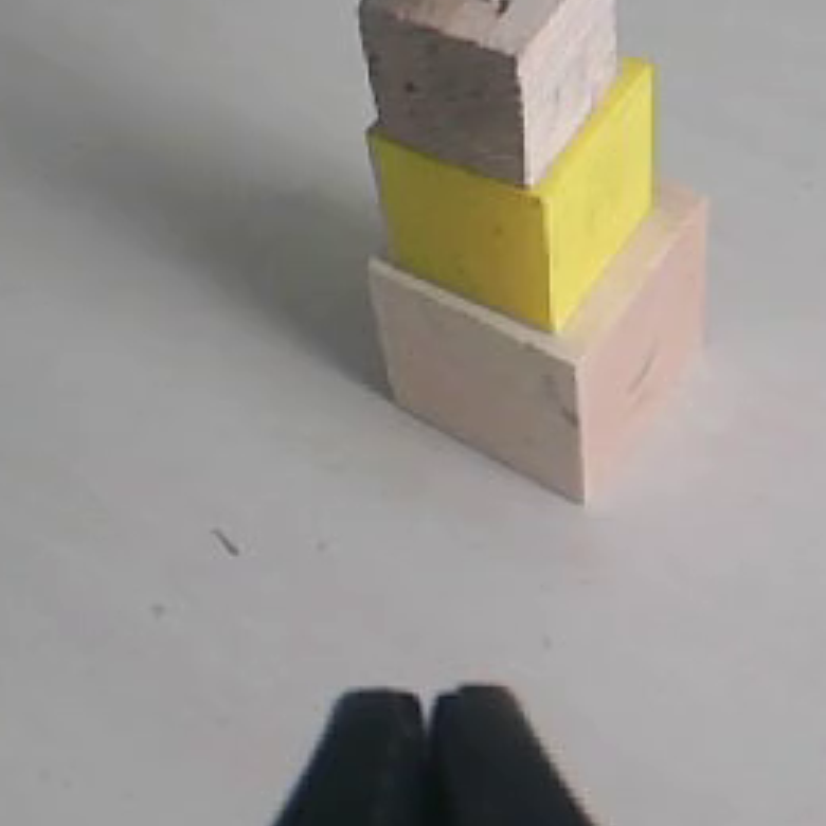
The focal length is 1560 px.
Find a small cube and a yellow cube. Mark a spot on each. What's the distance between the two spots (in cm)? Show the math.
Small cube: at (557, 401), depth: about 48.1 cm
Yellow cube: at (516, 249), depth: about 44.4 cm
Gap in the image plane: about 4.7 cm
Depth gap = 48.1 - 44.4 = 3.7 cm
Distance = sqrt(gap in the image plane^2 + depth gap^2) = sqrt(4.7^2 + 3.7^2) = 6.0 cm
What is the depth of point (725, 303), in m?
0.564
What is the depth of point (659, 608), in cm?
49.6
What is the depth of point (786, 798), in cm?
45.5
